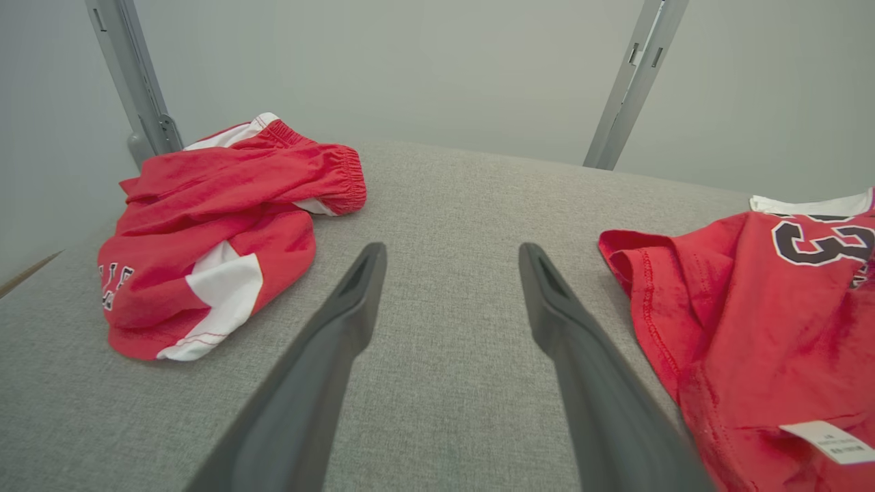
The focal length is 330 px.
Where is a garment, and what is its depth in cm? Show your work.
Position in the image: (210, 247)
Endpoints: (105, 315), (316, 142)
Apparent span = √((316 − 105)² + (315 − 142)²) = 273 px
Real span ≈ 17.6 cm
Depth = focal length × real span / apparent span = 330 × 17.6 / 273 = 21.3 cm
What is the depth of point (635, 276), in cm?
22.0
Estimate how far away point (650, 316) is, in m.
0.221
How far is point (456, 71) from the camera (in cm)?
65.2
